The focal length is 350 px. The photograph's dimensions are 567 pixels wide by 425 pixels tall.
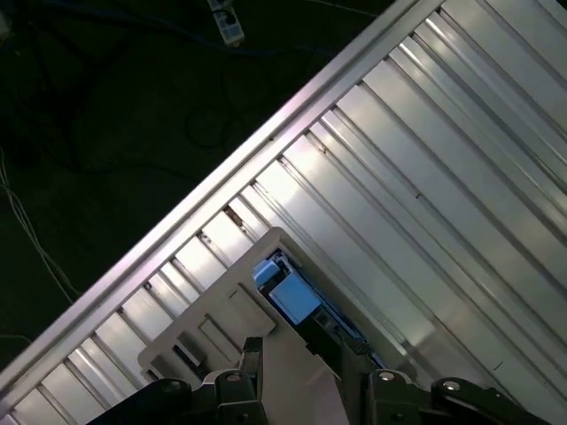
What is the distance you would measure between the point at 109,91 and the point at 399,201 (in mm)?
1204

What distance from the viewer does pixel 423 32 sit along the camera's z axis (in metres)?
0.38

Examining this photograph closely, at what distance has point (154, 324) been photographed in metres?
0.37

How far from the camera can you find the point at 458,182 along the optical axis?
1.228 ft

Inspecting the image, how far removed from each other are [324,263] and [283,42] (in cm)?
107.6

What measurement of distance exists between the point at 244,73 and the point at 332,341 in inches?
46.10

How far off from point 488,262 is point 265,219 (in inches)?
9.51

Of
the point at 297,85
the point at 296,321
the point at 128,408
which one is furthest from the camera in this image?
the point at 297,85

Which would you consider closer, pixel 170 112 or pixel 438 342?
pixel 438 342

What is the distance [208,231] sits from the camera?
0.38 metres

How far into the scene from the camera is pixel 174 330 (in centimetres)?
36.4

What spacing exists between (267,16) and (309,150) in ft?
3.49

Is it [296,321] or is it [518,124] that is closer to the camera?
[296,321]

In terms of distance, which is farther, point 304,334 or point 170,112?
point 170,112

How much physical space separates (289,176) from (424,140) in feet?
0.49

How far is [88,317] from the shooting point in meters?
0.38

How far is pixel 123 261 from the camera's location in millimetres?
374

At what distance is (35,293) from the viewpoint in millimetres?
1217

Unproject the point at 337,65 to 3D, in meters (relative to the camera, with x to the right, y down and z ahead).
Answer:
(0.060, -0.165, 0.378)

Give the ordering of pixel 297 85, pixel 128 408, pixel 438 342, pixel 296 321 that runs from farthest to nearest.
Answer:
pixel 297 85 > pixel 438 342 > pixel 296 321 > pixel 128 408

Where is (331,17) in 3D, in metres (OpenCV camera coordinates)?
(0.174, -0.703, 1.221)

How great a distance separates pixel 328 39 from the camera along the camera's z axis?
3.999ft

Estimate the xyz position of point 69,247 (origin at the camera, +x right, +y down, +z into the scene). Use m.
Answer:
(-0.743, 0.104, 1.218)
